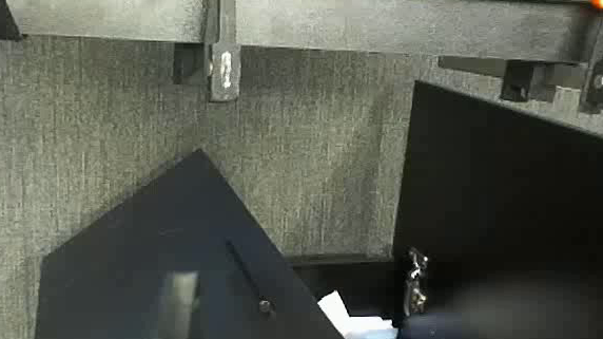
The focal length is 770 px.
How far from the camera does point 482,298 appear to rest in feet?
3.626

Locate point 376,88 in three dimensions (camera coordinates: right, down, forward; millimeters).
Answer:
(133, -143, 1391)

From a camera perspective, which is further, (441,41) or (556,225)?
(556,225)

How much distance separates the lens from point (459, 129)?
1172mm

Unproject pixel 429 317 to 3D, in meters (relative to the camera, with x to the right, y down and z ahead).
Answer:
(0.209, 0.242, 1.257)

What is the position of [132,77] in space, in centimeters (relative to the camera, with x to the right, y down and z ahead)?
(-28.0, -15.0, 128.3)

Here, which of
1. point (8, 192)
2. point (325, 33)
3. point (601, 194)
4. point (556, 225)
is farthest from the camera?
point (8, 192)

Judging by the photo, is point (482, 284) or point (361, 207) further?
point (361, 207)

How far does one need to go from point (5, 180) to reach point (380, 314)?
695mm

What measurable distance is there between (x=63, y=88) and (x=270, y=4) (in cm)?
85.1

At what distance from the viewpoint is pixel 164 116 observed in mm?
1313

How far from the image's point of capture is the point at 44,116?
126.2 cm

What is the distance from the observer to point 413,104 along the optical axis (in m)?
1.318

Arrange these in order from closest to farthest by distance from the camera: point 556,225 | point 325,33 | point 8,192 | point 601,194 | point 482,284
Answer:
1. point 325,33
2. point 601,194
3. point 556,225
4. point 482,284
5. point 8,192

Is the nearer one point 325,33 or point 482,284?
point 325,33

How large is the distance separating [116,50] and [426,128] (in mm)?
519

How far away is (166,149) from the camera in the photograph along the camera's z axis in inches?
52.20

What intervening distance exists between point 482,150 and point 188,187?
43.7cm

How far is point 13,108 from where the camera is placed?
4.086 ft

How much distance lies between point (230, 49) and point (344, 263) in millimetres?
955

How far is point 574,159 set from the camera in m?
0.919

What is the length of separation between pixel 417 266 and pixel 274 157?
31.6 centimetres

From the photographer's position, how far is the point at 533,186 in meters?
0.994
